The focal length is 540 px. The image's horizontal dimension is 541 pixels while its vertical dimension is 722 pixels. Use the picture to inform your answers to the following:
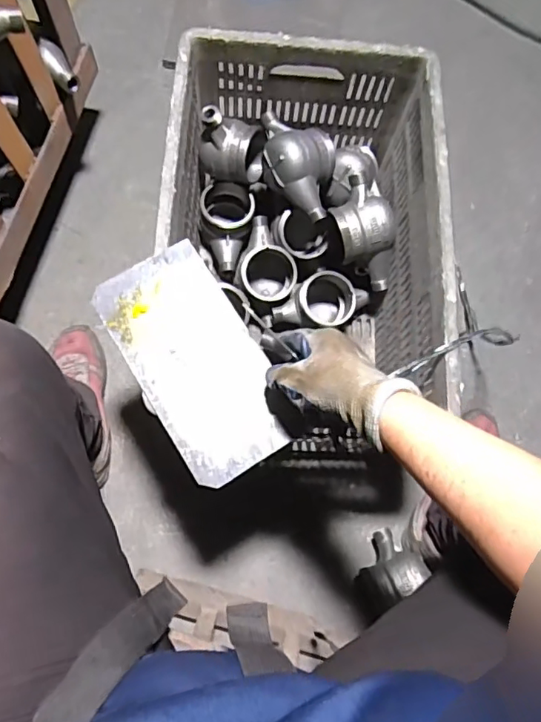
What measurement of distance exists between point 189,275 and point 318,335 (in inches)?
6.84

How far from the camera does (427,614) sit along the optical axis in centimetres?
39.6

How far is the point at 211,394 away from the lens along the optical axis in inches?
20.91

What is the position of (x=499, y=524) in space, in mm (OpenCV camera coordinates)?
(138, 99, 326)

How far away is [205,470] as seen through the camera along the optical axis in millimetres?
507

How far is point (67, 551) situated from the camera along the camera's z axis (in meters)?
0.36

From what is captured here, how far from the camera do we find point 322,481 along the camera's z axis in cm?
78.1

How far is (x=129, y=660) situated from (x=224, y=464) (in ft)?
0.65

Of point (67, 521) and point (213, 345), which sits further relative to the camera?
point (213, 345)

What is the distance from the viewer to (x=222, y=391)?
532mm

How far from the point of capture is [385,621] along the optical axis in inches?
16.17

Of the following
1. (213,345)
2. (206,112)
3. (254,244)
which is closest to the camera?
(213,345)

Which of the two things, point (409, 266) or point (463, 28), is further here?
point (463, 28)

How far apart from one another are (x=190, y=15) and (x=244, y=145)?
0.41 meters

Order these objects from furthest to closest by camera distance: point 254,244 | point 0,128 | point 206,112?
point 254,244 → point 206,112 → point 0,128

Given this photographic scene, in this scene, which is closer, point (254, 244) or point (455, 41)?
point (254, 244)

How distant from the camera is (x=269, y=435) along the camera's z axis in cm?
51.7

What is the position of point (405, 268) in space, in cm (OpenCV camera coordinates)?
(17.6, -12.1, 70.9)

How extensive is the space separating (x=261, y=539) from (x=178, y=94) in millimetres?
577

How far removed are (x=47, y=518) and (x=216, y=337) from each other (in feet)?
0.81

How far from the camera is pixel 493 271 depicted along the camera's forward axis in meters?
0.88

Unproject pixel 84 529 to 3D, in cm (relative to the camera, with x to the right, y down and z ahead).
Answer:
(-12.8, 11.6, 37.3)

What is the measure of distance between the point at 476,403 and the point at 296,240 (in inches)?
14.69
